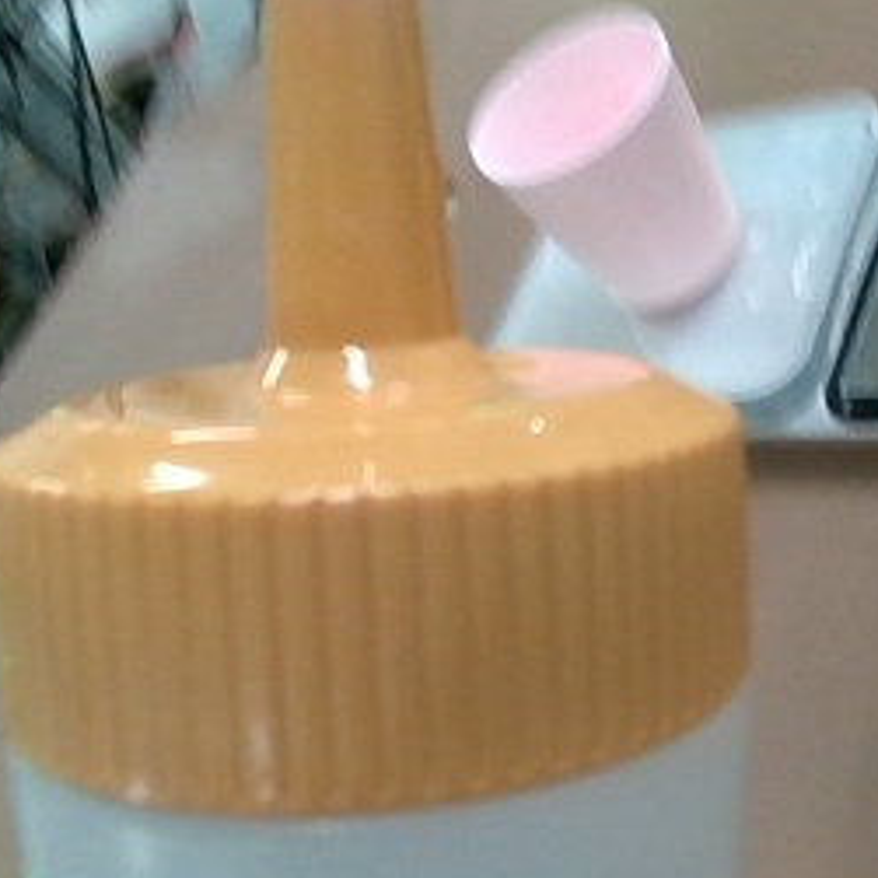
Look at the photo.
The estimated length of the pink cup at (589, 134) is 4.2 inches.
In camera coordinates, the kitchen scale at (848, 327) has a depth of 18.8 inches.
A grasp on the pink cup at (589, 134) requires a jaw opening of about 2.6 inches.
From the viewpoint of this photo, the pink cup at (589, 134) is 18.1 inches away.
